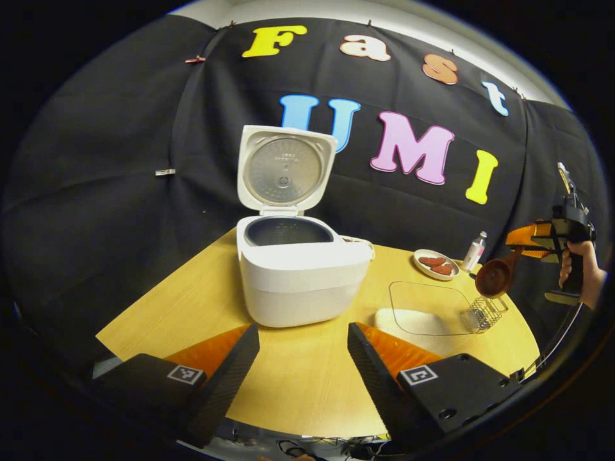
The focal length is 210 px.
Along the camera's viewing axis, the wooden bench @ 300,377 is 255 mm out.
Given the spot at pixel 404,98 and the rice dish @ 424,310, the farther one from the lens is the spot at pixel 404,98.
The range offset of the spot at pixel 207,281 beyond the rice cooker @ 300,274 is 172 mm.
The camera's distance to the spot at pixel 315,345 comes out to 330 mm.
The camera sees the spot at pixel 227,121 at a depth of 740 mm.
The camera's distance to the spot at pixel 191,243 comes out to 930 mm.
The depth of the spot at pixel 228,298 minus the depth of the spot at pixel 314,302 comes out to 91 mm.
